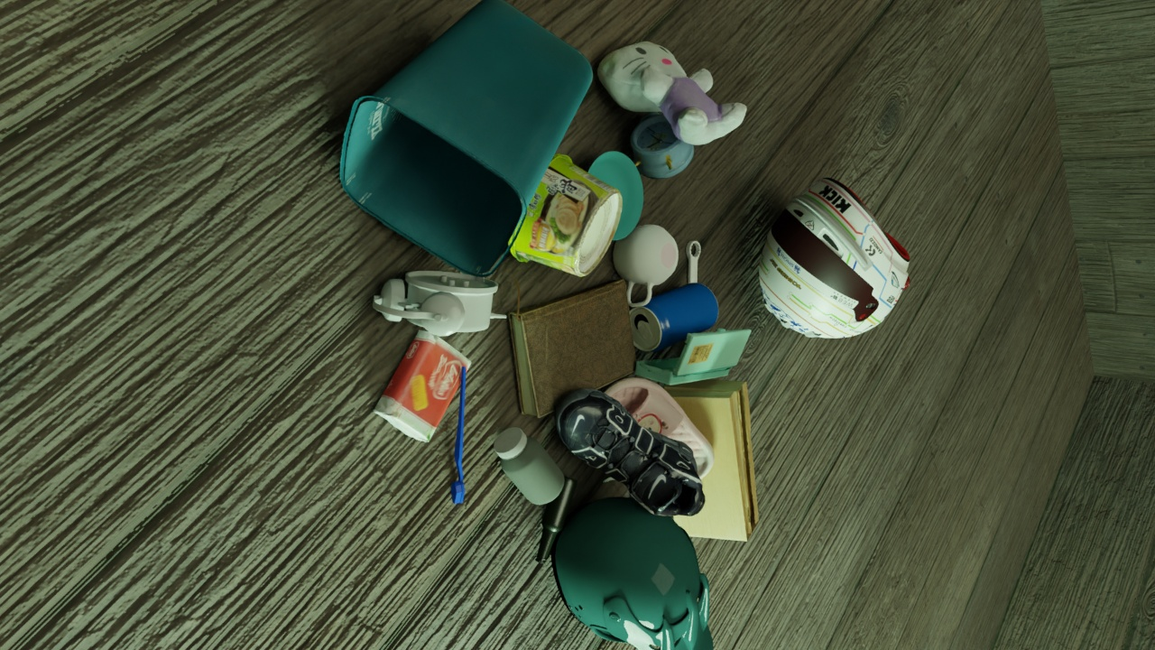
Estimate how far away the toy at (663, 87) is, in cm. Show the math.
Opposite edges: (605, 55), (735, 129)
Physical size across the line of sight ≈ 20.7 cm
Apparent size = sqrt((735 - 605)^2 + (129 - 55)^2) = 150 px
Focal length ≈ 830 px
Distance from the camera = focal length * physical size / apparent size = 830 * 20.7 / 150 = 114.5 cm
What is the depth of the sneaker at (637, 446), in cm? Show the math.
Opposite edges: (559, 398), (703, 505)
Physical size across the line of sight ≈ 24.2 cm
Apparent size = sqrt((703 - 559)^2 + (505 - 398)^2) = 179 px
Distance from the camera = focal length * physical size / apparent size = 830 * 24.2 / 179 = 112.2 cm
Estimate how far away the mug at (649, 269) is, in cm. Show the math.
Opposite edges: (642, 224), (642, 305)
Physical size across the line of sight ≈ 11.9 cm
Apparent size = 305 - 224 = 81 px
Distance from the camera = focal length * physical size / apparent size = 830 * 11.9 / 81 = 121.9 cm
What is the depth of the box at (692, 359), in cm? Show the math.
Opposite edges: (635, 366), (744, 348)
Physical size across the line of sight ≈ 16.9 cm
Apparent size = sqrt((744 - 635)^2 + (366 - 348)^2) = 110 px
Distance from the camera = focal length * physical size / apparent size = 830 * 16.9 / 110 = 127.5 cm
